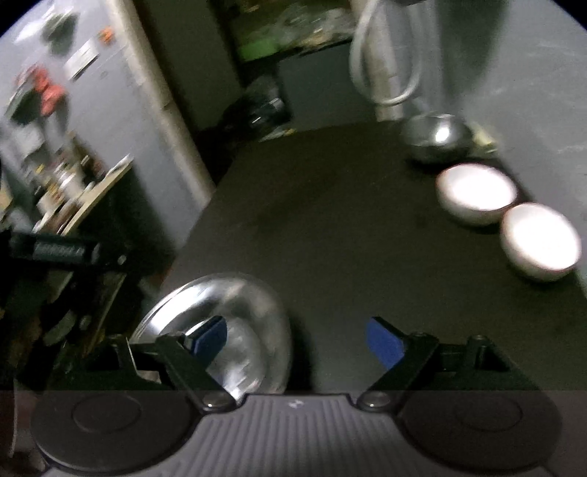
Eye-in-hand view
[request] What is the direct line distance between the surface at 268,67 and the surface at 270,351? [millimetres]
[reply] roughly 2035mm
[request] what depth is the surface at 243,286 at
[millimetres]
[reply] Around 233mm.
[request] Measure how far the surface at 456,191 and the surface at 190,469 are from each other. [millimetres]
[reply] The distance is about 321mm.
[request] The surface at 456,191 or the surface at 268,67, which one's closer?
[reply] The surface at 456,191 sits closer.
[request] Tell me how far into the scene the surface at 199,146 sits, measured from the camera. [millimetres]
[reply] Roughly 954mm from the viewpoint.
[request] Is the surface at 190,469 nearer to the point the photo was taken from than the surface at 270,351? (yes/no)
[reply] Yes
